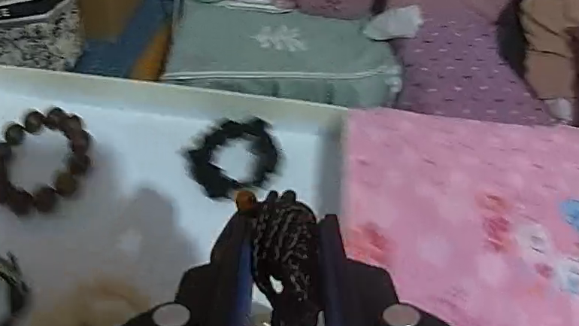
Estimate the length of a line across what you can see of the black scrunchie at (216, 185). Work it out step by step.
True size ≈ 6.4 cm
Edge pixels: (191, 174), (273, 141)
Size in the image = sqrt((273 - 191)^2 + (174 - 141)^2) = 88 px
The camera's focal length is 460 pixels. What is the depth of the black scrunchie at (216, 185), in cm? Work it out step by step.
Distance from the camera = focal length * true size / size in the image = 460 * 6.4 / 88 = 33.5 cm
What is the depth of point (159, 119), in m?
0.365
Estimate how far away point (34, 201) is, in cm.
28.9
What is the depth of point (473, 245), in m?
0.296
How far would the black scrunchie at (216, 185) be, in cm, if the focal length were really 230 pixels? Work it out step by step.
Distance from the camera = focal length * true size / size in the image = 230 * 6.4 / 88 = 16.7 cm
